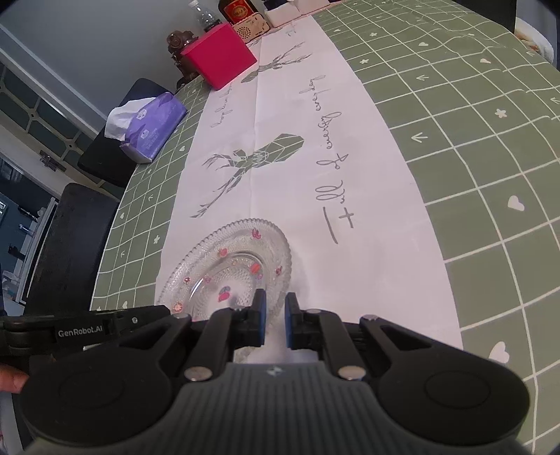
The spot at (70,111) closer than the spot at (373,67)? (yes/no)
Answer: No
Report the depth value at the spot at (246,252).
Answer: 20.5 centimeters
Now determine: the spot at (190,233) or the spot at (243,227), which is farther from the camera?
Answer: The spot at (190,233)
Which one is deeper in the image, the spot at (157,336) or the spot at (468,101)?
Answer: The spot at (468,101)
